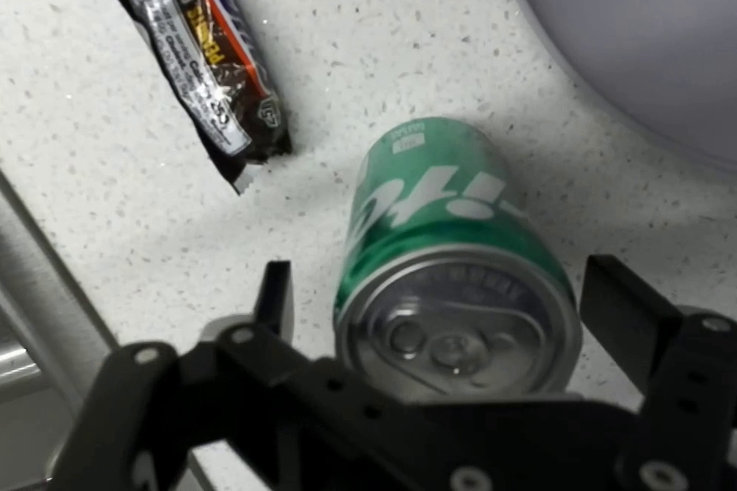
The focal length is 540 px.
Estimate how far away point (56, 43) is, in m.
0.20
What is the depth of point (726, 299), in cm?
22.6
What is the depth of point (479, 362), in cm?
13.0
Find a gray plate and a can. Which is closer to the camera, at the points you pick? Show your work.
Gray plate: at (675, 31), depth ≈ 18.2 cm
Can: at (458, 323), depth ≈ 12.6 cm
Depths: 12.6 < 18.2
Closer: can
